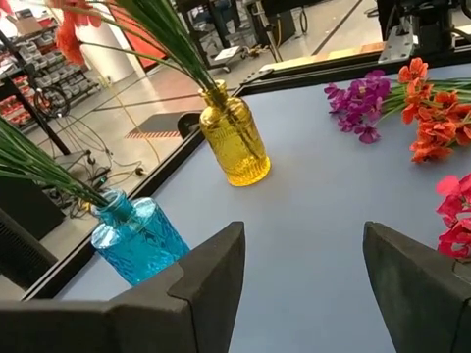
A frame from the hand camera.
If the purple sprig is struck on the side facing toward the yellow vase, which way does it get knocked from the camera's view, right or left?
right

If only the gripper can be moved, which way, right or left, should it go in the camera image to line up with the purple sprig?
right

